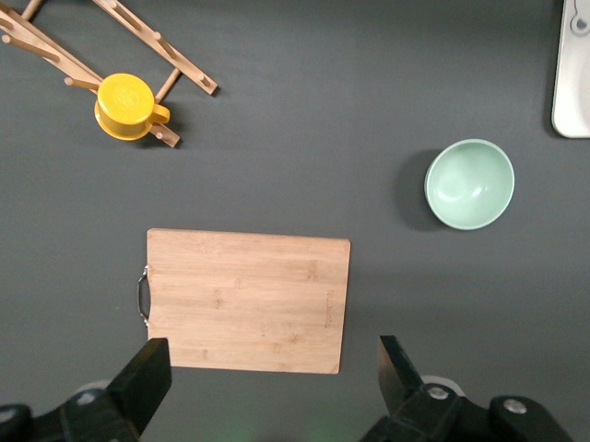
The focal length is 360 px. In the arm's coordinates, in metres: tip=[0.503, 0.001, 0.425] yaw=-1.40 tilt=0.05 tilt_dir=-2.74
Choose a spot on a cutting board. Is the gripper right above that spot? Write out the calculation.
Cutting board: at (244, 301)
Going straight down, the gripper lands at: (288, 226)
Error right in the image ≈ -0.076 m
Error up in the image ≈ -0.125 m
Image right, in the arm's axes = (cos(yaw), sin(yaw)) = (cos(-1.40), sin(-1.40)) = (0.170, -0.985)
Image up, in the arm's axes = (-sin(yaw), cos(yaw)) = (0.985, 0.170)
Move = error right × image right + error up × image up = -0.076 × (0.170, -0.985) + (-0.125) × (0.985, 0.170) = (-0.136, 0.054) m
Target = tip + move = (0.503, 0.001) + (-0.136, 0.054) = (0.367, 0.055) m
Length of the move = √((-0.136)² + 0.054²) = 0.146 m
Lined up (within 0.02 m)? 0.146 ≥ 0.02, so no
